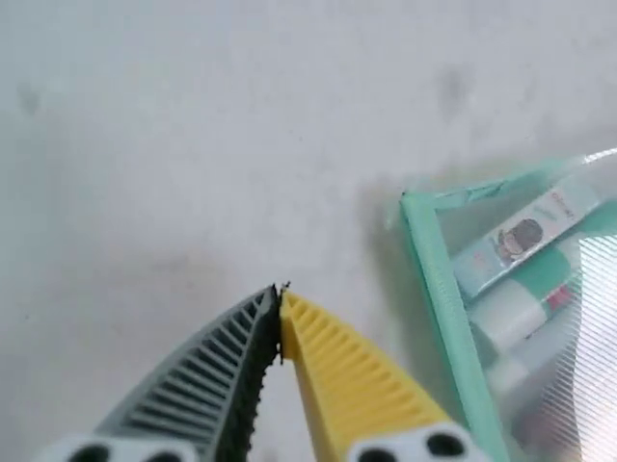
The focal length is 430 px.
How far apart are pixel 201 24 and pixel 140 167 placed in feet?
0.224

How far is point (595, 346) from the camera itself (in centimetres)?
16.3

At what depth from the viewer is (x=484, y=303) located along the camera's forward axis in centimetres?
16.8

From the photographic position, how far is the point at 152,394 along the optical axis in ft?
0.293

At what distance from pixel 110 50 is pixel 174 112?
0.042 metres

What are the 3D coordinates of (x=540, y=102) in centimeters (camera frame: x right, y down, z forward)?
(9.3, -5.2, 17.6)

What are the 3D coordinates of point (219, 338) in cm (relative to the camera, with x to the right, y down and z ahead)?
(-2.2, 2.7, 10.8)

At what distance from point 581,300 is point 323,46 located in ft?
0.472

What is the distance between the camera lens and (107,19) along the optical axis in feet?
0.640

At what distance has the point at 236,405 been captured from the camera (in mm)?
91

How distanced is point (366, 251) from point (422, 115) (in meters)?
0.060

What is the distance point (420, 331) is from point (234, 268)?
0.080 meters

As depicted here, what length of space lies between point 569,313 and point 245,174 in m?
0.137

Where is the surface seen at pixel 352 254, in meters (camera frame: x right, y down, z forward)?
(0.018, 0.010, 0.177)

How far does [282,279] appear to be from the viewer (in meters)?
0.181

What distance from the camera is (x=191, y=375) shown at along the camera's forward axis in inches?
3.71

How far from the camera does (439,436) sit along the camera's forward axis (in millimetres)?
79

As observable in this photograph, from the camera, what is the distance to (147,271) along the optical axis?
182 millimetres
